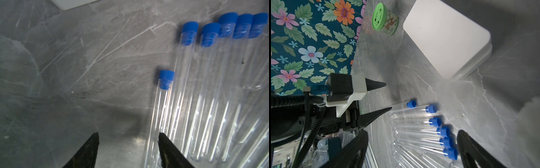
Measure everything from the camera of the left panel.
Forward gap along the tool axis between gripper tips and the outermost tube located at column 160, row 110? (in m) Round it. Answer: ~0.03m
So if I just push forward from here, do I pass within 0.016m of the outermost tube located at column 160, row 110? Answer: no
